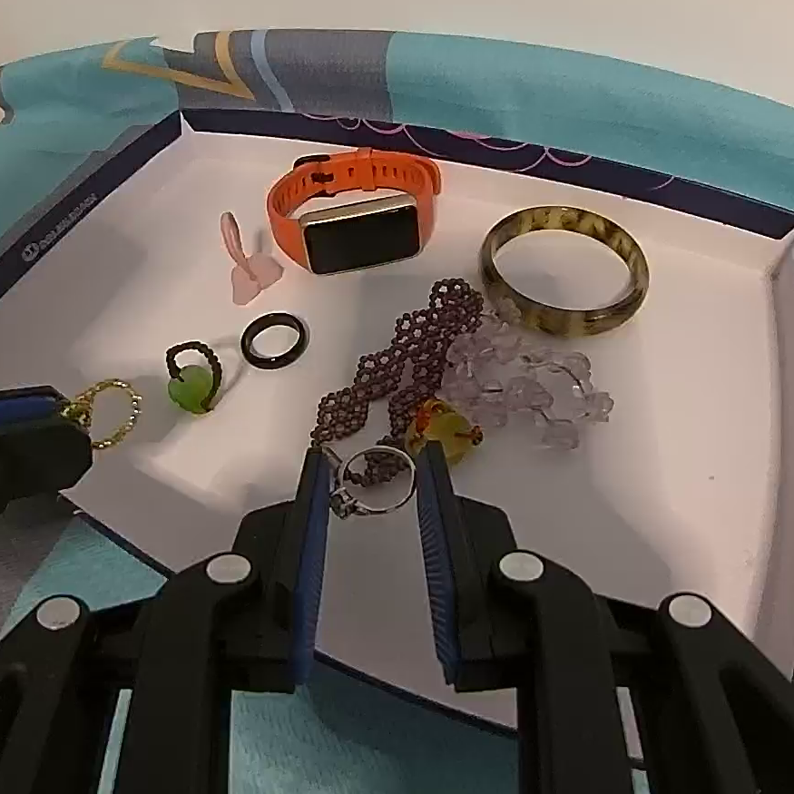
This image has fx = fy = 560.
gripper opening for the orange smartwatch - 62 millimetres
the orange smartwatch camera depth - 195 millimetres
